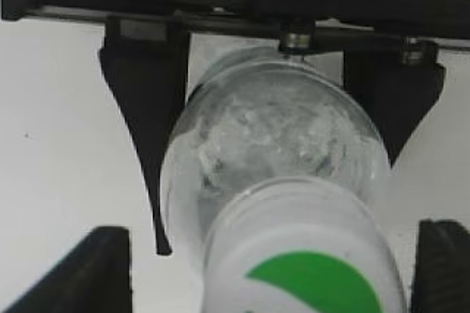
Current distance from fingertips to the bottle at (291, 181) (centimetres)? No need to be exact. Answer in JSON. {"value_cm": 2}
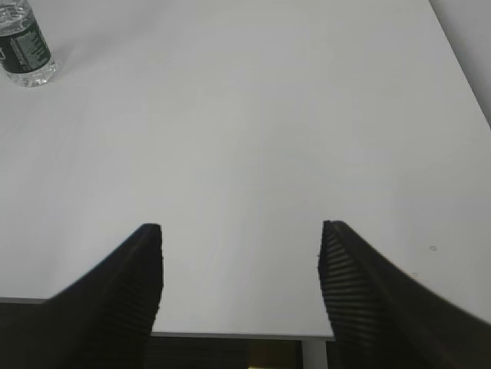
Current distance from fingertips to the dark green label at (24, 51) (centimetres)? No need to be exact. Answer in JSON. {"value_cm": 39}
